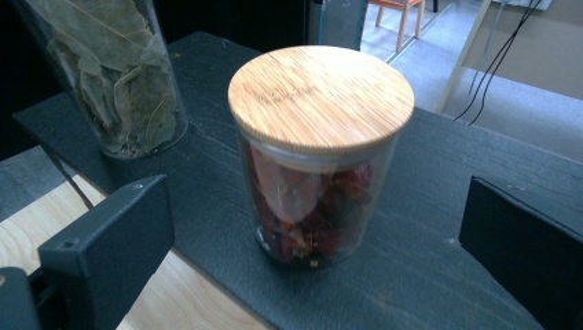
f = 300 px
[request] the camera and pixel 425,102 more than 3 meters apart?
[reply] no
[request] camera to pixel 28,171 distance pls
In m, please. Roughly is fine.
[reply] ~1.29 meters
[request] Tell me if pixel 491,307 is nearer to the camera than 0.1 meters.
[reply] no
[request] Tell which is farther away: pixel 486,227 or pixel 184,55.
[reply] pixel 184,55
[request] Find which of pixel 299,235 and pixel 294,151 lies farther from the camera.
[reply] pixel 299,235
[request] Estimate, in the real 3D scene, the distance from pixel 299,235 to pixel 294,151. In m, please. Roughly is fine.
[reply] ~0.05 meters
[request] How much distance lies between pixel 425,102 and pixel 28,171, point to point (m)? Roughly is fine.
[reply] ~1.98 meters
